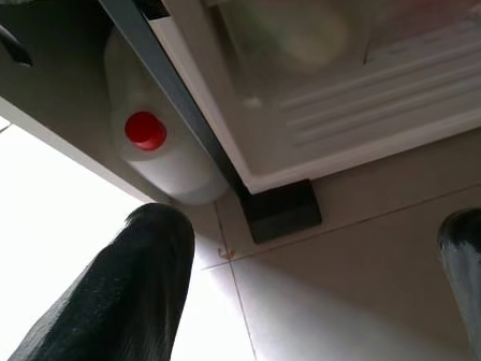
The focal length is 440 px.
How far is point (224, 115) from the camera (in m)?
0.43
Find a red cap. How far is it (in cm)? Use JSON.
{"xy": [154, 138], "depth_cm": 48.1}
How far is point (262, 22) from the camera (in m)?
0.48
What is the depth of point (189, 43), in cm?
30.5
